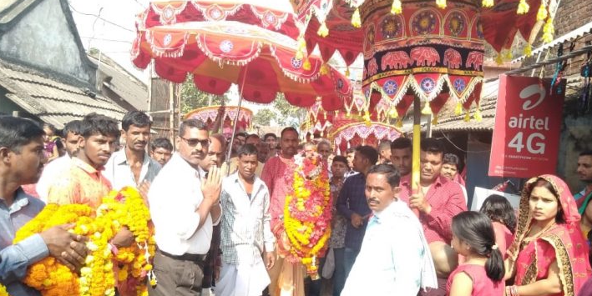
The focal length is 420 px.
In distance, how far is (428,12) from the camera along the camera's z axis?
3518mm

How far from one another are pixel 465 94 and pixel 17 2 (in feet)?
36.7

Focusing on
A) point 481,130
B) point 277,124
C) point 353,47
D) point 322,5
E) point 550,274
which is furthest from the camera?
point 277,124

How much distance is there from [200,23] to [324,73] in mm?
1569

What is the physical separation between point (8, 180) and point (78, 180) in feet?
2.59

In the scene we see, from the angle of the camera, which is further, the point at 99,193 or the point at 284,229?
the point at 284,229

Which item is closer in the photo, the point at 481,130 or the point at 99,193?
the point at 99,193

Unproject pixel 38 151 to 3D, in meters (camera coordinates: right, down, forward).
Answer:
(-1.36, 0.02, 2.25)

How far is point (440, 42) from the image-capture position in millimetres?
3492

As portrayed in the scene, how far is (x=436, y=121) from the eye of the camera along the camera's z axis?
439 centimetres

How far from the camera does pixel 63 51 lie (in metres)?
12.6

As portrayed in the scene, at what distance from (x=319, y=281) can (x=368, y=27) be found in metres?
3.85

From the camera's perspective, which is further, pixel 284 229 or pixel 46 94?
pixel 46 94

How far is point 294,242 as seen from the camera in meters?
4.82

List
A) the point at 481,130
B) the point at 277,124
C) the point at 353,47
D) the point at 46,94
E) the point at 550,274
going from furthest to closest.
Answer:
1. the point at 277,124
2. the point at 46,94
3. the point at 481,130
4. the point at 353,47
5. the point at 550,274

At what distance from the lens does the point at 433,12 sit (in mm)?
3510

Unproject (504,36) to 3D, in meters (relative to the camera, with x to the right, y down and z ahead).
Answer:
(2.17, -1.16, 4.33)

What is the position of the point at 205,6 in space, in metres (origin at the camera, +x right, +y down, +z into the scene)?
(-1.14, -1.80, 5.35)

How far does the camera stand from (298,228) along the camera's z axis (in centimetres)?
478

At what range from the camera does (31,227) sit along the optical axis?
215cm

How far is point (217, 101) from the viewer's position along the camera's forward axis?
28.4 metres

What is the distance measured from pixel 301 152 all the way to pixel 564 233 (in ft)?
9.59

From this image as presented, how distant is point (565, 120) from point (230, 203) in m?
5.45
